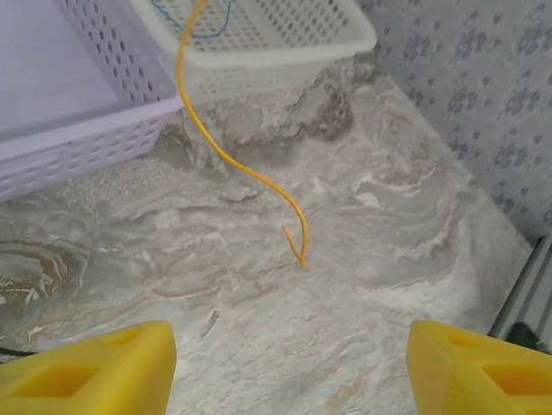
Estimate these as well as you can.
The scene depth at the spot at pixel column 276, row 215 is 38 centimeters.
The scene depth at the spot at pixel column 212, row 380 is 29 centimeters.
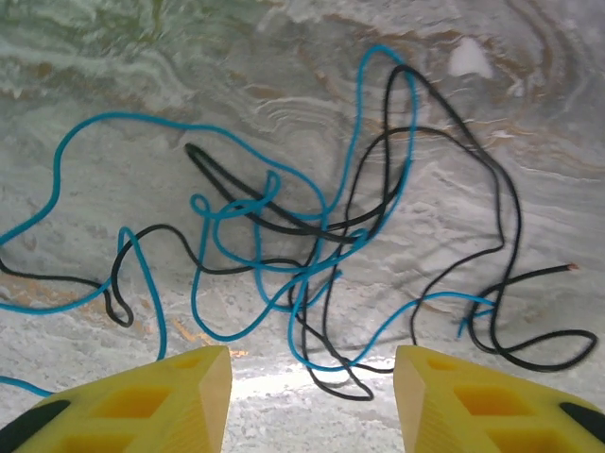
The scene depth at the spot at pixel column 443, row 302 is 17 centimeters.
The scene depth at the spot at pixel column 166, row 53 is 14 centimeters.
